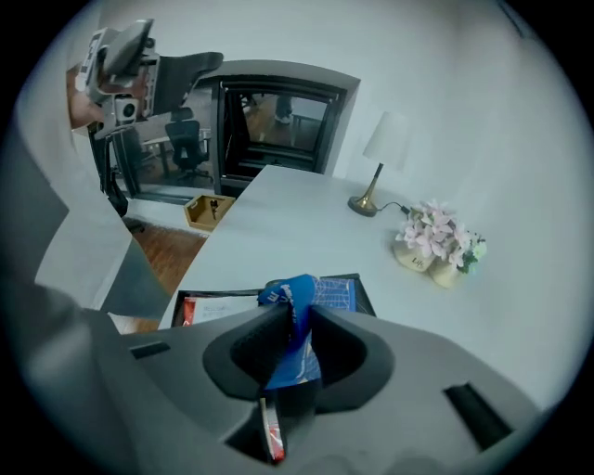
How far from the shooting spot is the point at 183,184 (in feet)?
5.26

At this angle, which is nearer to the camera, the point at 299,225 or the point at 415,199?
the point at 299,225

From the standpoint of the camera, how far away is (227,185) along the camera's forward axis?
1.18 meters

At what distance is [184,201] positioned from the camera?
1.34 meters

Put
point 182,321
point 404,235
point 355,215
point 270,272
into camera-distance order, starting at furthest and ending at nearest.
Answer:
point 355,215 → point 404,235 → point 270,272 → point 182,321

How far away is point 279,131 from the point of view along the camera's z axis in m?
1.44

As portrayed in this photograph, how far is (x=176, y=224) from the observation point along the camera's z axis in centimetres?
115.2

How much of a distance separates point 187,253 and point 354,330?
1.43 m

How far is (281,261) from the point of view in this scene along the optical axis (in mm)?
289

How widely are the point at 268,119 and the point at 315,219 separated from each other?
5.428 feet

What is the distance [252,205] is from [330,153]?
0.86m

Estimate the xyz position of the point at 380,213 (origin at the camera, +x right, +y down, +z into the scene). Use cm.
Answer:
(36.8, -9.7, 56.8)

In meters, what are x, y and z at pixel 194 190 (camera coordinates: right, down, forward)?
(-1.387, -0.598, 1.559)

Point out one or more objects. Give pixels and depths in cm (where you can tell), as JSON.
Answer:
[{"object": "black rectangular tray", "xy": [361, 288], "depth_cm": 18.5}, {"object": "crumpled blue foil packet", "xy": [284, 292]}]

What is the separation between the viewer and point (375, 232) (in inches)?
17.43

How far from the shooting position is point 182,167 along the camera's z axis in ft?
5.14

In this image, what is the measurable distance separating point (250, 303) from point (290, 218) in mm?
286

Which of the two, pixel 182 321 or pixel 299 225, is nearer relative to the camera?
pixel 182 321
